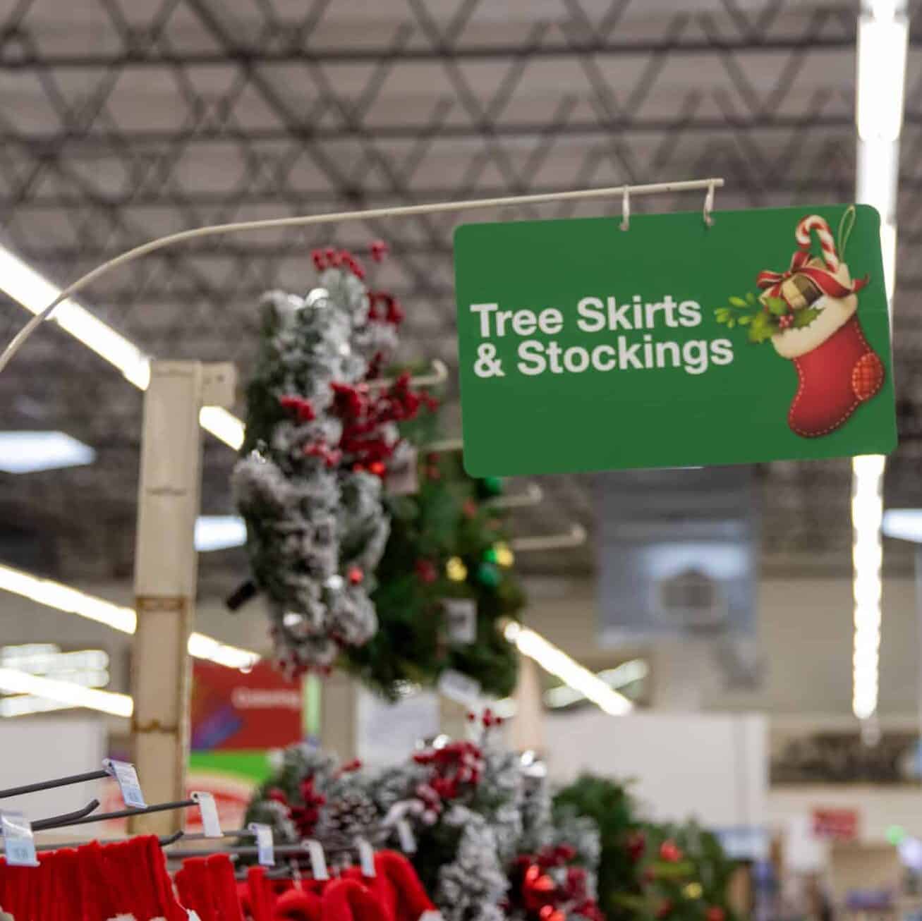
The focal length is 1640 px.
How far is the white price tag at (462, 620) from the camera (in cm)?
555.1
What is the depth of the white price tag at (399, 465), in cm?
473.0
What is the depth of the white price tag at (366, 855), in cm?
399.2
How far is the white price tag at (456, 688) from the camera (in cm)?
564.1
